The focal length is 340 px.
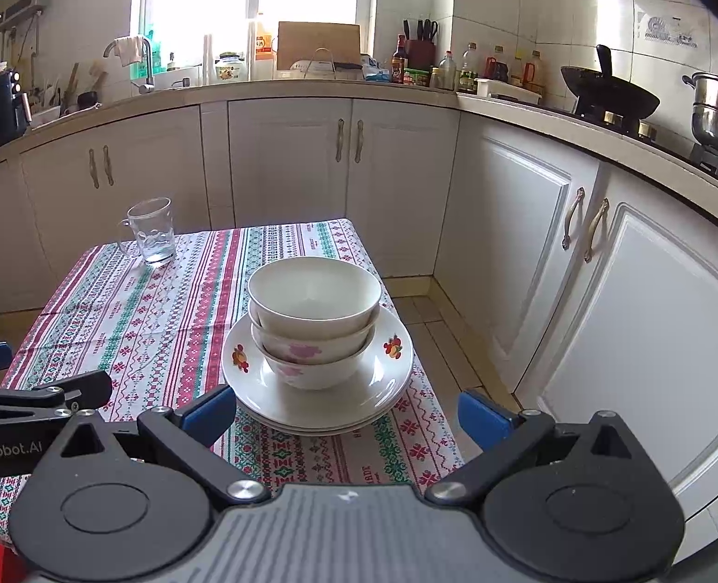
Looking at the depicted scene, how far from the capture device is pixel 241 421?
0.963ft

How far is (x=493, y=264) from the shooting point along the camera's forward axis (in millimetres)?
979

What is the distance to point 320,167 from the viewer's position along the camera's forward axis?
3.512ft

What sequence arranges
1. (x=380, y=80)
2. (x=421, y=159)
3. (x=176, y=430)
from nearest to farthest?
(x=176, y=430)
(x=421, y=159)
(x=380, y=80)

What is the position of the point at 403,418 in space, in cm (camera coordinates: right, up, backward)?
(4.2, -11.8, -30.7)

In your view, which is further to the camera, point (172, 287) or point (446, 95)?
point (446, 95)

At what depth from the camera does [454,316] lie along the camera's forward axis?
1244 mm

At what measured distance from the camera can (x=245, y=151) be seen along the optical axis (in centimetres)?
98.0

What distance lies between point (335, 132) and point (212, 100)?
1.300 ft

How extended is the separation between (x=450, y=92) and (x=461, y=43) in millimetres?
395

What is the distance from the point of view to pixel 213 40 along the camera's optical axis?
1.054 meters

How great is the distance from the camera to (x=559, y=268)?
0.690 metres

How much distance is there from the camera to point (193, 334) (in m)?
0.386

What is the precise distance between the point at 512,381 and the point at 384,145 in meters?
0.830

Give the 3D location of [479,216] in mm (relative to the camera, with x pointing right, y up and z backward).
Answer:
(378, 240, -1030)

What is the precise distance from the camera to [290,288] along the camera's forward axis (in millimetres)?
313

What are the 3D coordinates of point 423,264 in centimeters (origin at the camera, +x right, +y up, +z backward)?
(25.8, 11.0, -137.3)

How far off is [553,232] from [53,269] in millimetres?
1682

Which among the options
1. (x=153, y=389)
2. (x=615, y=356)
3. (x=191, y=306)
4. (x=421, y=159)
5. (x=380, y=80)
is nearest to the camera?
(x=153, y=389)

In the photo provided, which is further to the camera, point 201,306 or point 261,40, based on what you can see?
point 261,40

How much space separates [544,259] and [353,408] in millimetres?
663

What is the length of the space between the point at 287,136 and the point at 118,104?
557 millimetres

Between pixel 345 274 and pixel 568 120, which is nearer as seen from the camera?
pixel 345 274
